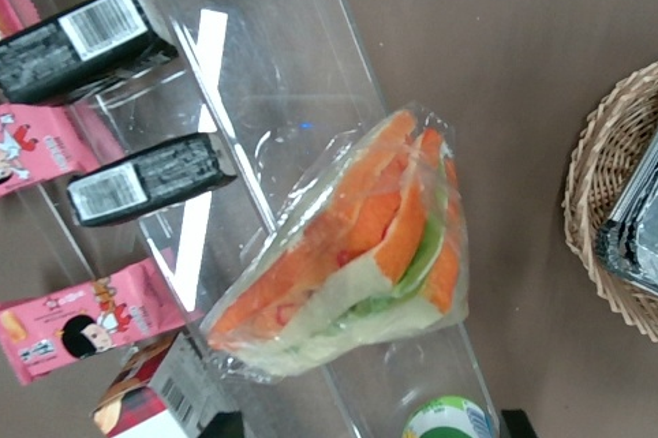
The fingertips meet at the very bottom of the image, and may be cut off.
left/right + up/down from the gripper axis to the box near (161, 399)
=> 0.141 m left, 0.062 m down.
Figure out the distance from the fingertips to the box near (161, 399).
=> 0.218 m.
